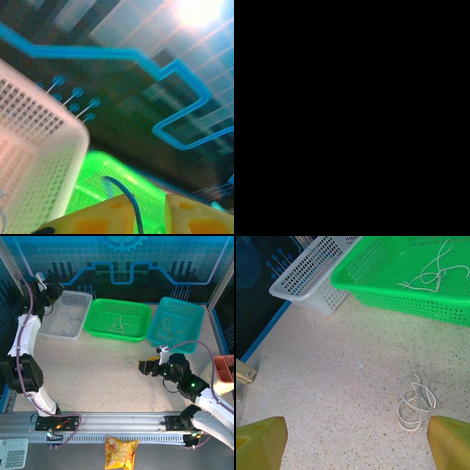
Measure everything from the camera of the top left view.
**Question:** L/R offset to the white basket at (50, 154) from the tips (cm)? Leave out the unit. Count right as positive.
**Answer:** -17.6

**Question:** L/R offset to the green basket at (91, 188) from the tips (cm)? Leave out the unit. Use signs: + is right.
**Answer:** -12.1

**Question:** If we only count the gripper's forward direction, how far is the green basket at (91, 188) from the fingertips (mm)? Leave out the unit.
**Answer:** 273

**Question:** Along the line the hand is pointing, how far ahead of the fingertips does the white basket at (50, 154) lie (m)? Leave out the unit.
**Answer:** 0.252

